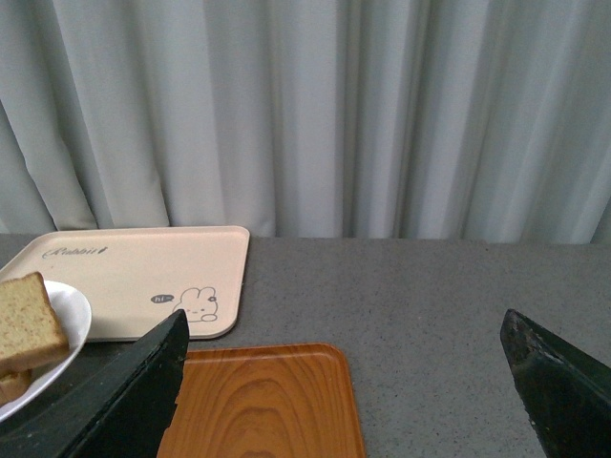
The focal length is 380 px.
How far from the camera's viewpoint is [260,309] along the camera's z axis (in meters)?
0.526

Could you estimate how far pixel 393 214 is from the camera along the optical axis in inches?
26.84

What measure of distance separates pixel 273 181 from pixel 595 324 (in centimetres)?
50.8

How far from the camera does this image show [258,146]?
61.3cm

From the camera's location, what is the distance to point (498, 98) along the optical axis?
0.602 meters

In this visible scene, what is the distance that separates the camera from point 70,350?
0.376m

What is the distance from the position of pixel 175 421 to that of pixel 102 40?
0.493m

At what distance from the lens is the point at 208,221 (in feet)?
2.276

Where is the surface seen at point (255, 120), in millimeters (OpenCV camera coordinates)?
(-79, -176, 591)

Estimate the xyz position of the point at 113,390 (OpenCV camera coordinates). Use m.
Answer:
(-0.036, 0.029, 0.070)

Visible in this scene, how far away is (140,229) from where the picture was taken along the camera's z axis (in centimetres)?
68.3

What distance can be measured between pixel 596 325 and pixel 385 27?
1.635 feet

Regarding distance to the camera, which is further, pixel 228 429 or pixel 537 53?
pixel 537 53

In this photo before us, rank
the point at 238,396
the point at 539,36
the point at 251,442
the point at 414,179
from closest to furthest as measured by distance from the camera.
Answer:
1. the point at 251,442
2. the point at 238,396
3. the point at 539,36
4. the point at 414,179

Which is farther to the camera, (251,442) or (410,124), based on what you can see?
(410,124)

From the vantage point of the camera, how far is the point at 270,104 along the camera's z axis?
1.919 ft

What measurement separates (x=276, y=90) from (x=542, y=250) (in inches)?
20.71

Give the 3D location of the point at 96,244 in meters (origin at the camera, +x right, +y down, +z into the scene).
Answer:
(-0.369, 0.020, 0.667)

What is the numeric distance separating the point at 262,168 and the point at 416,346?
36.5 centimetres

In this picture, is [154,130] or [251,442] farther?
[154,130]

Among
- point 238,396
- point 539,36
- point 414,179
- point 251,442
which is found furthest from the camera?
point 414,179

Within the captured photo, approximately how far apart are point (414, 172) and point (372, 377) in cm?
38.1

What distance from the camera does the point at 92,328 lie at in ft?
1.608
